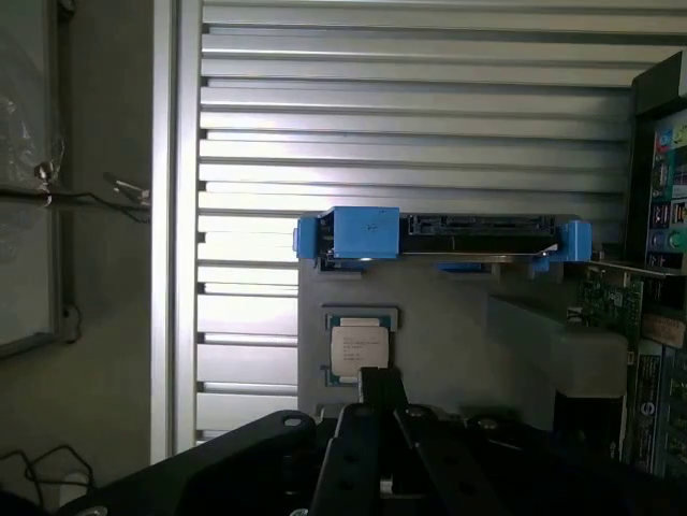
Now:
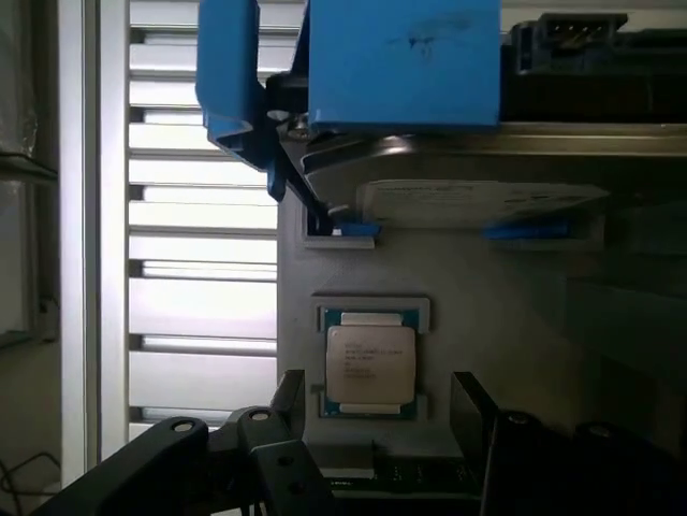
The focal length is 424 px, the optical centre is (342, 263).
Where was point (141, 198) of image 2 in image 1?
[204, 241]
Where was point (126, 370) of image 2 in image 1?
[195, 357]
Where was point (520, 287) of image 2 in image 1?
[457, 301]
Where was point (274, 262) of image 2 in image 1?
[295, 284]
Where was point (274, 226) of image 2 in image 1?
[295, 260]
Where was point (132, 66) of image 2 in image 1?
[201, 153]
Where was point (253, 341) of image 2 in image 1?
[281, 337]
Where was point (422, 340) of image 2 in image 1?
[393, 335]
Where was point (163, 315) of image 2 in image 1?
[220, 320]
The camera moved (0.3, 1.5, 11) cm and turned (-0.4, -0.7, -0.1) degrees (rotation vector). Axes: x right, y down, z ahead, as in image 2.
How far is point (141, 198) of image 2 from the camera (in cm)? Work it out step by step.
In image 1: (204, 241)
Lens distortion: small
Corrected for the turn = (204, 241) rotated by (0.4, 0.7, 0.1) degrees = (210, 238)
Parallax in x = 210 - 141 = 69 px
Pixels from centre = 210 - 342 = -132 px
Depth = (focal length · move right - pixels from centre · move ahead) / parallax = (424 · 0.3 - (-132) · 11) / 69 = (127.2 - (-1452)) / 69 = 1579.2 / 69 = 22.9 cm
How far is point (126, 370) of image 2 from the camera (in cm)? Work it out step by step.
In image 1: (195, 357)
Lens distortion: small
Corrected for the turn = (195, 357) rotated by (0.4, 0.7, 0.1) degrees = (201, 353)
Parallax in x = 201 - 126 = 75 px
Pixels from centre = 201 - 342 = -141 px
Depth = (focal length · move right - pixels from centre · move ahead) / parallax = (424 · 0.3 - (-141) · 11) / 75 = (127.2 - (-1551)) / 75 = 1678.2 / 75 = 22.4 cm
